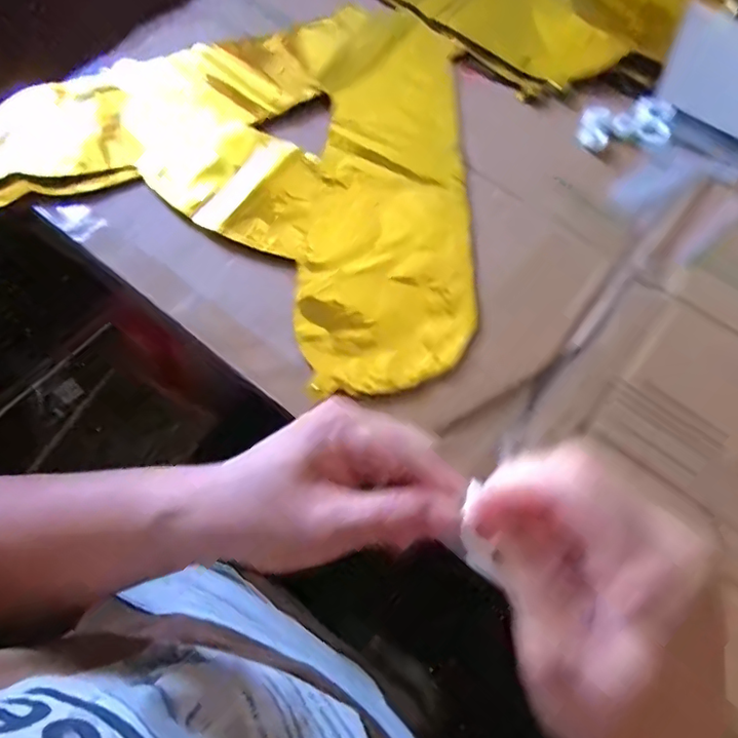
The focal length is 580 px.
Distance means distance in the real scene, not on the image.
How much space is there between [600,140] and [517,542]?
0.423 metres

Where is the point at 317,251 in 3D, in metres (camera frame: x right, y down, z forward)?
(-0.039, -0.088, 0.434)

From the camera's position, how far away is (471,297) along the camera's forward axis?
1.379 feet

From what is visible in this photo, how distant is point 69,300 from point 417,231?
0.883 ft

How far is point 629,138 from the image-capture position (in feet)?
1.611

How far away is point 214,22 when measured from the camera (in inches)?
25.22

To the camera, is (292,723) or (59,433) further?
(59,433)

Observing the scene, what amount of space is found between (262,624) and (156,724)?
0.230 metres

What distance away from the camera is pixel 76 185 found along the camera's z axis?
1.499 feet

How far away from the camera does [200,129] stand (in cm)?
50.3

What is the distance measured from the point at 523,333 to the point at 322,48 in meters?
0.327

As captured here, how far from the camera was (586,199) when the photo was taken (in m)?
0.470

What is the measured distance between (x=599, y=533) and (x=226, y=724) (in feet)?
0.715

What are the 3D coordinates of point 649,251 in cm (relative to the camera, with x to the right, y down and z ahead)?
(21.5, -9.0, 44.8)

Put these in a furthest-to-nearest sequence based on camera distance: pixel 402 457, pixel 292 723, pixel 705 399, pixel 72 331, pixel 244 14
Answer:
pixel 244 14, pixel 72 331, pixel 705 399, pixel 292 723, pixel 402 457

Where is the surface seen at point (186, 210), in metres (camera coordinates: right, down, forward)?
(-0.145, -0.126, 0.459)

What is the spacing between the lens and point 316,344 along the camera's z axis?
39.8cm

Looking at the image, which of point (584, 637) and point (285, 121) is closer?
point (584, 637)

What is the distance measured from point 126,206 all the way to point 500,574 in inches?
15.90

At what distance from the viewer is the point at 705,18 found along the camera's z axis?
54.2cm

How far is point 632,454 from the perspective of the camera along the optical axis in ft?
1.257

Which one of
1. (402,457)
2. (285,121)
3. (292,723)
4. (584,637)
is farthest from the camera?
(285,121)

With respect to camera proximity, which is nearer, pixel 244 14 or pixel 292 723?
pixel 292 723
